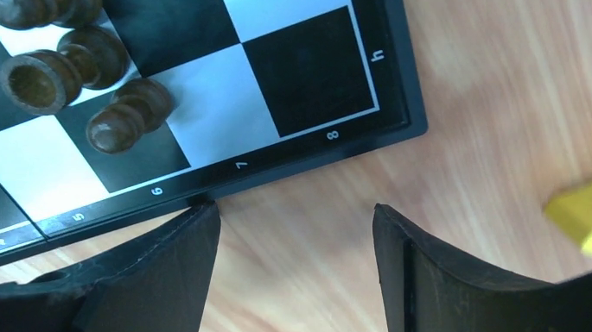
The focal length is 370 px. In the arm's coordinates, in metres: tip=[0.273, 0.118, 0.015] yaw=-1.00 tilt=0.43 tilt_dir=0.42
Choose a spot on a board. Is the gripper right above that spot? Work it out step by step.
Board: at (268, 38)
Spot straight below the gripper: (294, 206)
Gap right in the picture ≈ -0.007 m
Gap up in the picture ≈ 0.066 m
Picture right, in the arm's axes = (cos(yaw), sin(yaw)) = (cos(-1.00), sin(-1.00)) = (0.540, -0.841)
Picture up, in the arm's axes = (-sin(yaw), cos(yaw)) = (0.841, 0.540)
Move = gap right × picture right + gap up × picture up = -0.007 × (0.540, -0.841) + 0.066 × (0.841, 0.540) = (0.052, 0.042) m
New position = tip + move = (0.273, 0.118) + (0.052, 0.042) = (0.325, 0.160) m
Length of the move = √(0.052² + 0.042²) = 0.067 m
Lined up (within 0.02 m)? 0.067 ≥ 0.02, so no
